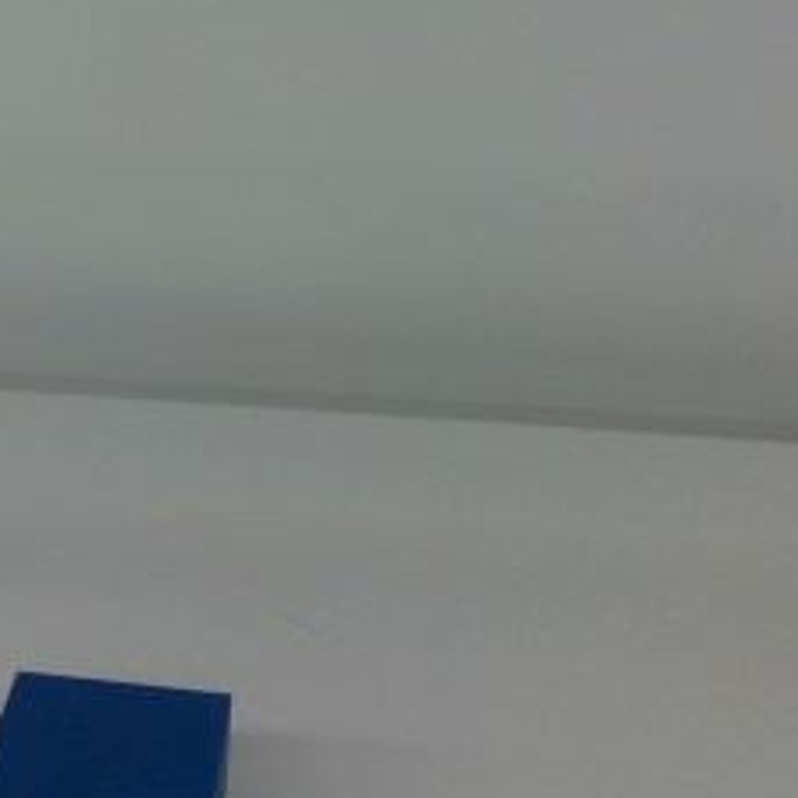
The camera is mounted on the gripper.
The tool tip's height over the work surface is 209 millimetres.
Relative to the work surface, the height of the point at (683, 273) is 50 millimetres.
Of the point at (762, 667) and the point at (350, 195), the point at (762, 667) is lower.
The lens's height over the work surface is 280 millimetres.
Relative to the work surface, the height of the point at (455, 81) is 124 millimetres.
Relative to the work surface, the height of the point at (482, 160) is 92 millimetres.
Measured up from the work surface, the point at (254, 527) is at 0 millimetres.
